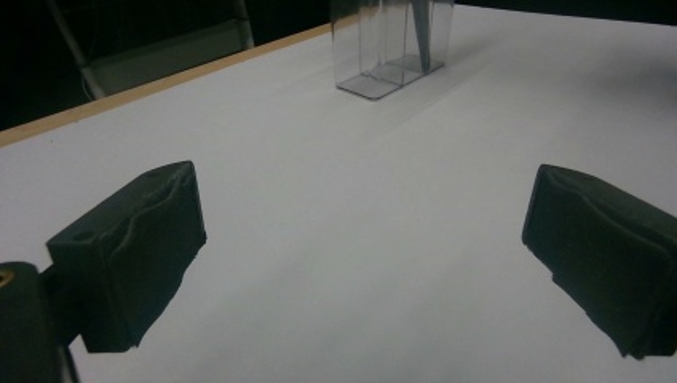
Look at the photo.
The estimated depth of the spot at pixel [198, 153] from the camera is 11.4 inches.
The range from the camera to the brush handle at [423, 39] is 13.9 inches.
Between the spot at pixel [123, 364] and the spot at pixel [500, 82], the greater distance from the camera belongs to the spot at pixel [500, 82].
